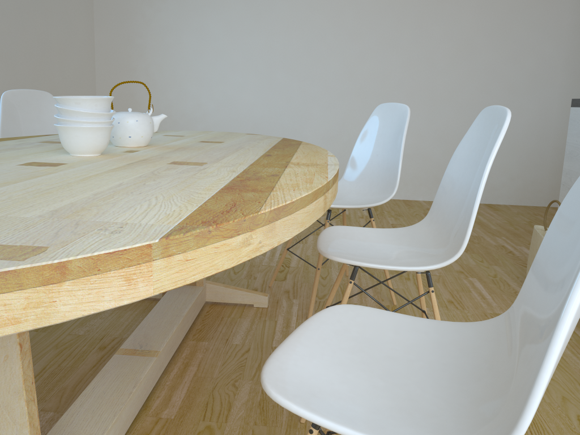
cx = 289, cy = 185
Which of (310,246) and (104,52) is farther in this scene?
(104,52)

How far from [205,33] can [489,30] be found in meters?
2.57

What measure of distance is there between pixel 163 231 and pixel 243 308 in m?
1.61

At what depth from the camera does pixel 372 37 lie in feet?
14.9

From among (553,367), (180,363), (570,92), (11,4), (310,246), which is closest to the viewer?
(553,367)

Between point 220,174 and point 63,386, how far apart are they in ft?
3.11

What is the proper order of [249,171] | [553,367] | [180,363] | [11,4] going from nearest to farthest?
[553,367] < [249,171] < [180,363] < [11,4]

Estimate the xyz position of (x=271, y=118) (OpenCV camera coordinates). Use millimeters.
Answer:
(-174, -636, 4747)

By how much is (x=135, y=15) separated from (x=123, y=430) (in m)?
4.17

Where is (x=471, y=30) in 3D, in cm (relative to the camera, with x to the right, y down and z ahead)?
(162, -139, 449)

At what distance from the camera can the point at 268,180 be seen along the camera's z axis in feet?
3.44

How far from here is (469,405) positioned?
0.75 metres

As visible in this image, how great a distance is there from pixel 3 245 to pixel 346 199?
74.0 inches

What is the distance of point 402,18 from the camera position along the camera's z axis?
178 inches

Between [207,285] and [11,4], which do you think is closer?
[207,285]

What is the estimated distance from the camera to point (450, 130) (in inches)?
183

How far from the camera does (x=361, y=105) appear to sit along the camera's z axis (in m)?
4.66

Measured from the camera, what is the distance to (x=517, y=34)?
14.6 ft

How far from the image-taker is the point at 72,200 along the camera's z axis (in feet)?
2.57

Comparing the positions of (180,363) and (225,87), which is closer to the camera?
(180,363)

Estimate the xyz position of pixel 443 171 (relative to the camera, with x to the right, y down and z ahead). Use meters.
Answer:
(1.44, -0.14, 4.71)

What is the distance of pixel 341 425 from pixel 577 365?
4.96ft

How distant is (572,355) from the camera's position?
1.86 meters
